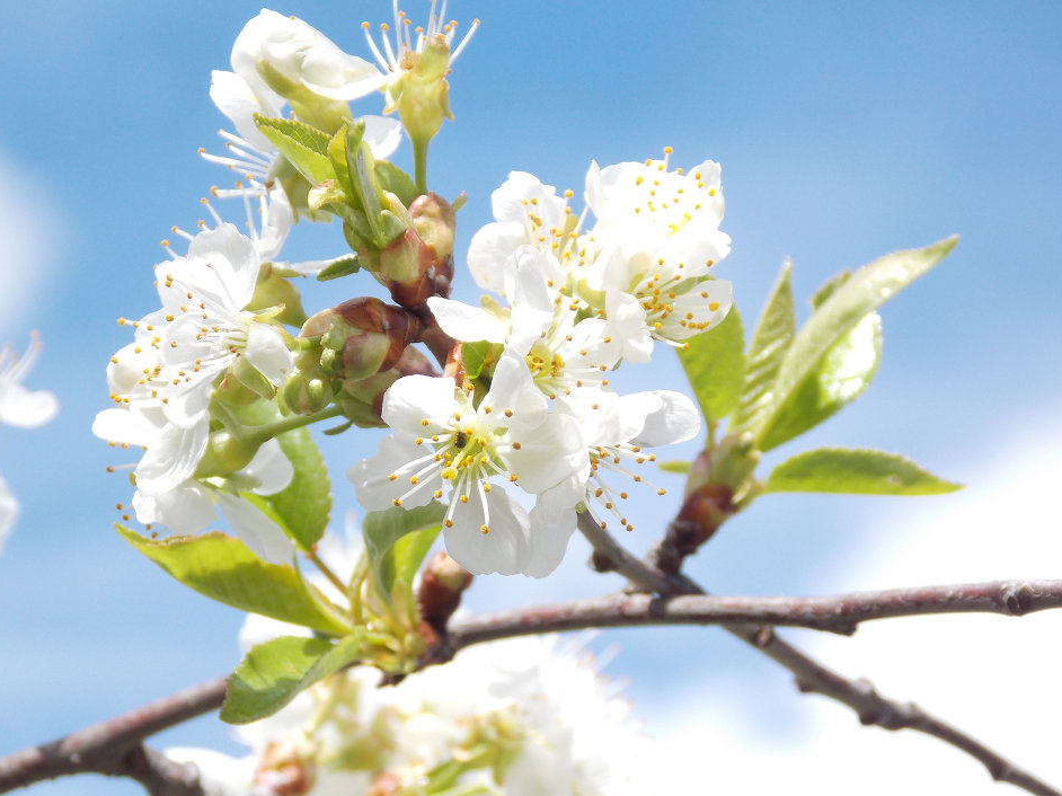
Figure out the length of the young leaf near column 236, row 577. (in cm) Roughly is fine. Just the number. Answer: 3
Let me know the length of the reddish bud scale near column 441, row 591. (in cm) Roughly is fine. Just the number. Answer: 1
How far is the flower bud near column 361, row 337 from where the picture was taken? (in cm) Roughly is fine. Just the number. Answer: 16
will need to grip the white blossom near column 470, row 461, how wide is it
(in cm) Roughly is fine. Just the number. Answer: 2
Measure the cherry blossom cluster near column 555, row 364 for me, longest side. (in cm) Roughly is fine. Just the number. Answer: 5
